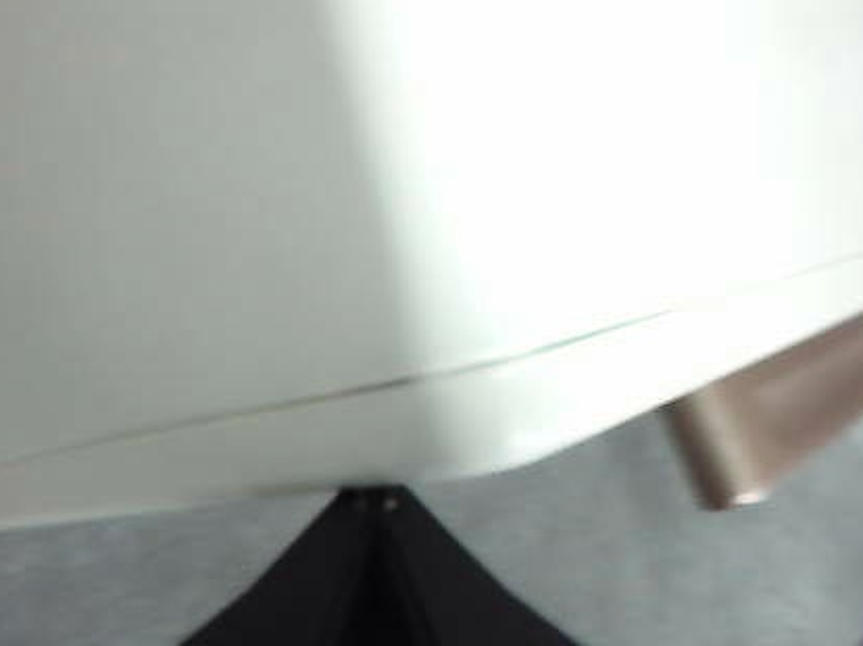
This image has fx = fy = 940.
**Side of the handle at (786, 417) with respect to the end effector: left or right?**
right

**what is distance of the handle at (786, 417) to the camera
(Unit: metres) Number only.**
0.20

